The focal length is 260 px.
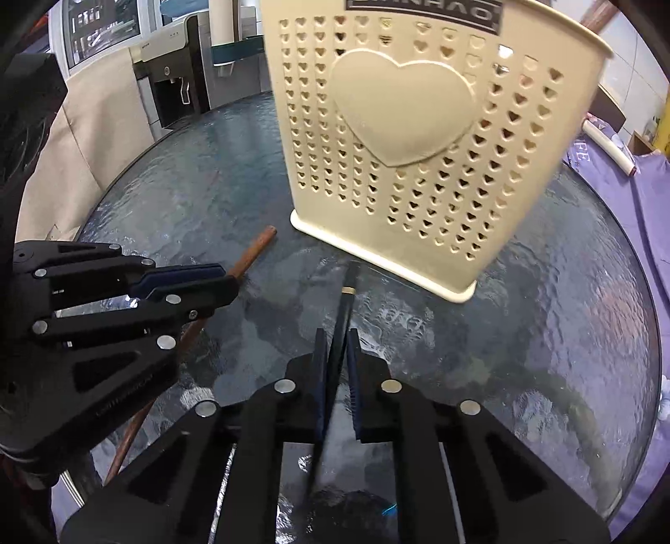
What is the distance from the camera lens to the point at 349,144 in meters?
0.108

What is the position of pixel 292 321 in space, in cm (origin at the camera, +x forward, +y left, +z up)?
(13.9, 2.4, -2.8)

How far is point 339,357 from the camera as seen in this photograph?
0.124m

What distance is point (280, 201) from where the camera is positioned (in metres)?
0.198

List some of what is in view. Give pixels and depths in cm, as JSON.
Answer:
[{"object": "black chopstick", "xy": [344, 305], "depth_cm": 14.4}, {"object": "cream utensil holder", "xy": [418, 146], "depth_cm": 9.0}]

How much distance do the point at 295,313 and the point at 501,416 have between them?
0.133 metres

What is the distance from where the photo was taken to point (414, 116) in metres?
0.081

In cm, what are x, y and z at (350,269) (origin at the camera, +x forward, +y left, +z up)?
(15.9, -1.0, 0.0)

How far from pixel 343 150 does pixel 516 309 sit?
14.9 cm

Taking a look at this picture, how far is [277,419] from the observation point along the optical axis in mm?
65

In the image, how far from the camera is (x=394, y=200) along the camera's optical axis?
12.0 centimetres

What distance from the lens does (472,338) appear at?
132 millimetres

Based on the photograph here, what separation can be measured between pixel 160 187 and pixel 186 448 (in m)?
0.264

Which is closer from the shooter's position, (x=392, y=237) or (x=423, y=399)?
(x=423, y=399)

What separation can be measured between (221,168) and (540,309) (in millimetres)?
312

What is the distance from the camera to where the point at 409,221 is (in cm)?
12.4

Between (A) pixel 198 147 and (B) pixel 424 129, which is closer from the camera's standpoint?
(B) pixel 424 129

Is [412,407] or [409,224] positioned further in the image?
[409,224]
